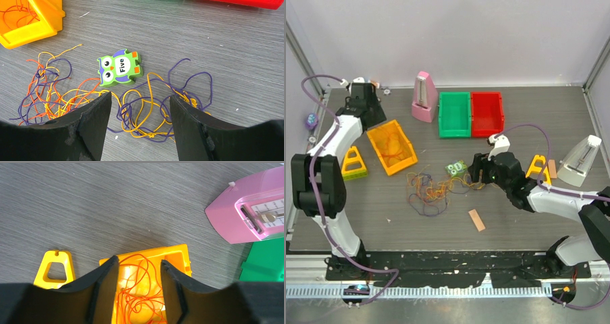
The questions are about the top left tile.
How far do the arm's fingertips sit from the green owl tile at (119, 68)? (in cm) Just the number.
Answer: 8.7
